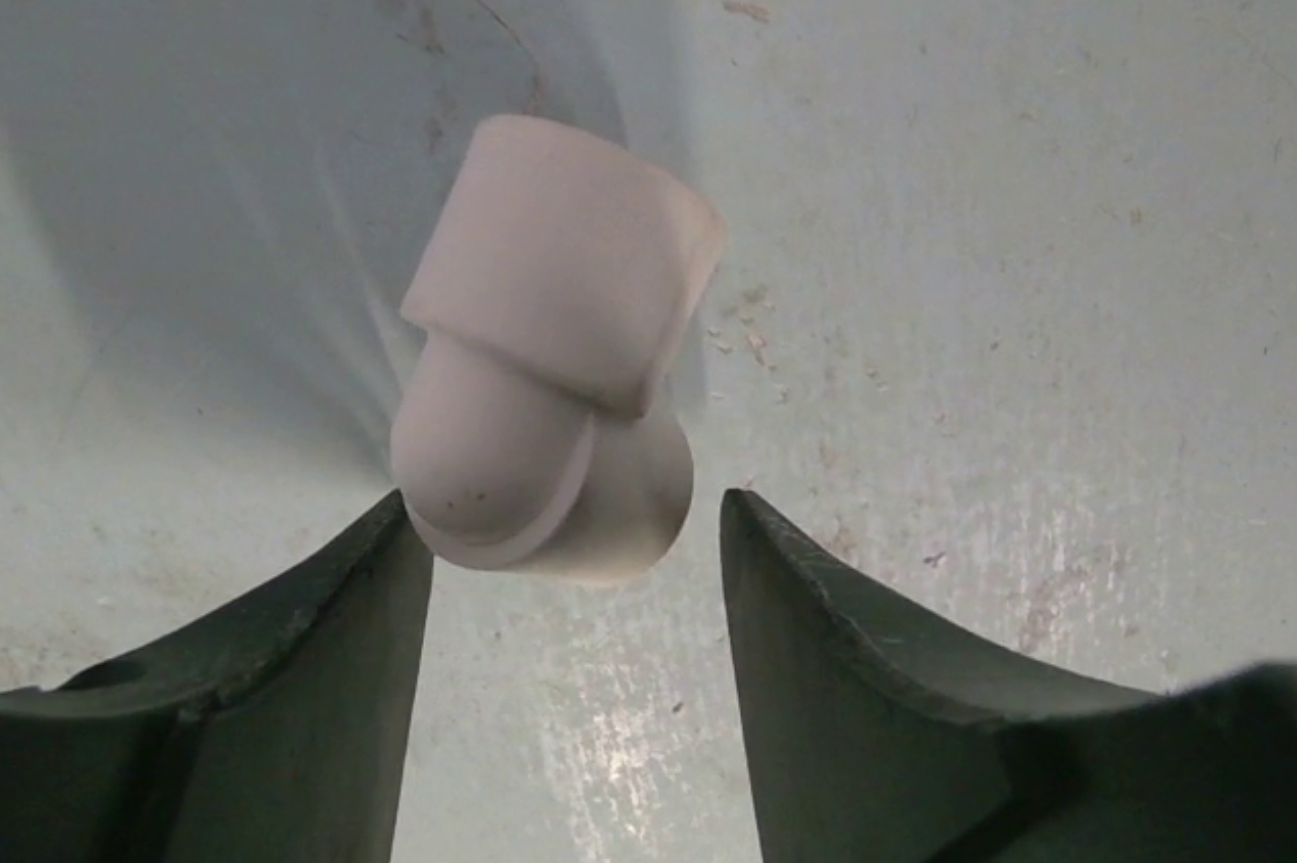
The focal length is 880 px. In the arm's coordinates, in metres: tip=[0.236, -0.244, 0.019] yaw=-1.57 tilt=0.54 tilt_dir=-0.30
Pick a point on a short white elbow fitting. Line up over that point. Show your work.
Short white elbow fitting: pixel (553, 393)
Spot straight below the gripper: (568, 509)
Gap right in the picture ≈ -0.005 m
Gap up in the picture ≈ 0.028 m
Picture right, in the arm's axes = (cos(yaw), sin(yaw)) = (cos(-1.57), sin(-1.57)) = (0.001, -1.000)
Picture up, in the arm's axes = (-sin(yaw), cos(yaw)) = (1.000, 0.001)
Move = gap right * picture right + gap up * picture up = -0.005 * (0.001, -1.000) + 0.028 * (1.000, 0.001) = (0.028, 0.005) m
Goal = tip + move = (0.236, -0.244) + (0.028, 0.005) = (0.264, -0.239) m
Length of the move = sqrt(0.028^2 + 0.005^2) = 0.028 m
Lined up already (within 0.02 m)? 0.028 >= 0.02, so no
